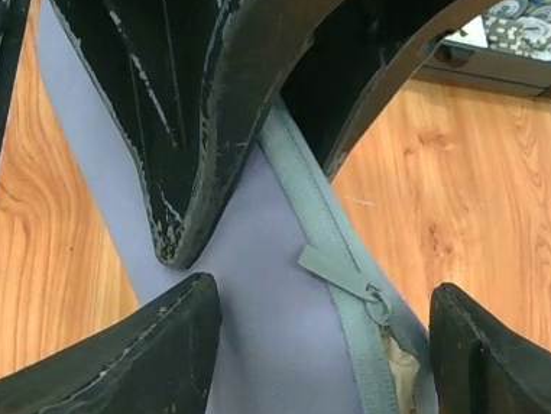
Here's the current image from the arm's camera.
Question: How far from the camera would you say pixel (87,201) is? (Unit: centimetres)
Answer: about 34.1 centimetres

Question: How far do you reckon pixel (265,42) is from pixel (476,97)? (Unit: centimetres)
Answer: about 44.0 centimetres

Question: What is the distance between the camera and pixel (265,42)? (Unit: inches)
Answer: about 4.1 inches

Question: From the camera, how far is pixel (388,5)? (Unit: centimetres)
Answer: about 13.0 centimetres

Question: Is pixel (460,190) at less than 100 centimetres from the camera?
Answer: yes

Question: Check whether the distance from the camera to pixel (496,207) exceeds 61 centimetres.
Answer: no

